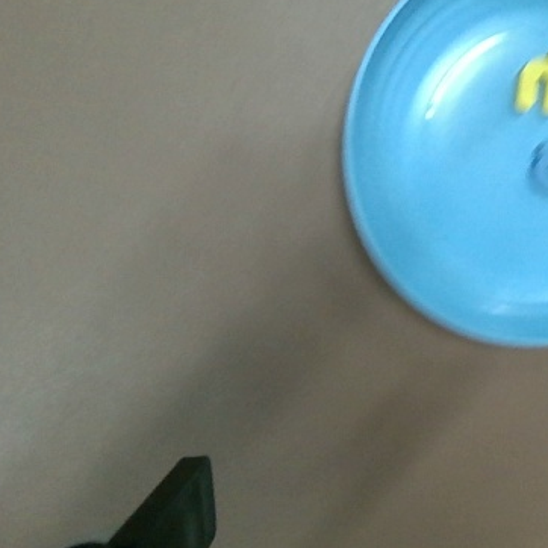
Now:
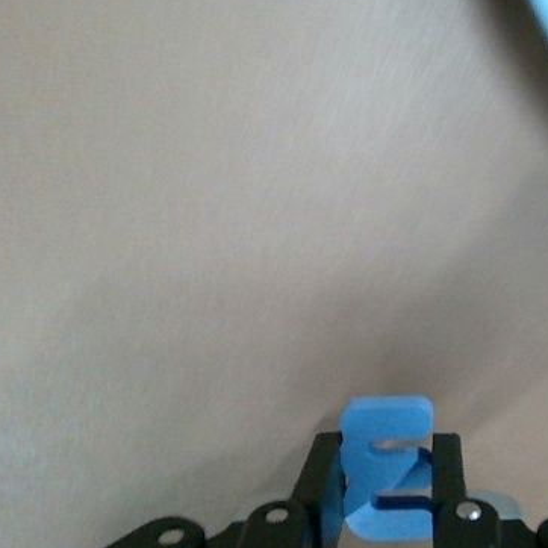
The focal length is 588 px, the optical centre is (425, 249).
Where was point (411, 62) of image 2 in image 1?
[317, 276]
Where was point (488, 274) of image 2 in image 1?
[375, 388]
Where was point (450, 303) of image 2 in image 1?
[354, 405]
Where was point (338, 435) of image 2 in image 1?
on the gripper
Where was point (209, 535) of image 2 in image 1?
on the gripper
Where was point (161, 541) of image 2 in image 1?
on the gripper
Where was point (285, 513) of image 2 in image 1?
on the gripper
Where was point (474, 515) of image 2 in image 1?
on the gripper
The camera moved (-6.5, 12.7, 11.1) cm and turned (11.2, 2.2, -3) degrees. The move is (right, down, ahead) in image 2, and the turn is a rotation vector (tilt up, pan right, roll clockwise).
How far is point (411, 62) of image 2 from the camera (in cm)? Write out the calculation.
Same point in image 1: (317, 276)
Lens distortion: small
Without the rotation = (317, 276) rotated by (-11.2, -2.2, 3) degrees = (286, 388)
Shift in y = 388 − 62 = 326 px
Pixels from centre = 388 − 249 = 139 px
Depth = (focal length × move down − pixels from centre × move ahead) ÷ shift = (588 × 12.7 − 139 × 11.1) ÷ 326 = (7467.6 − 1542.9) ÷ 326 = 5924.7 ÷ 326 = 18.2 cm
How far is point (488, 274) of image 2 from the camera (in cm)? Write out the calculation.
Same point in image 1: (375, 388)
Lens distortion: small
Without the rotation = (375, 388) rotated by (-11.2, -2.2, 3) degrees = (337, 514)
Shift in y = 514 − 274 = 240 px
Pixels from centre = 514 − 249 = 265 px
Depth = (focal length × move down − pixels from centre × move ahead) ÷ shift = (588 × 12.7 − 265 × 11.1) ÷ 240 = (7467.6 − 2941.5) ÷ 240 = 4526.1 ÷ 240 = 18.9 cm
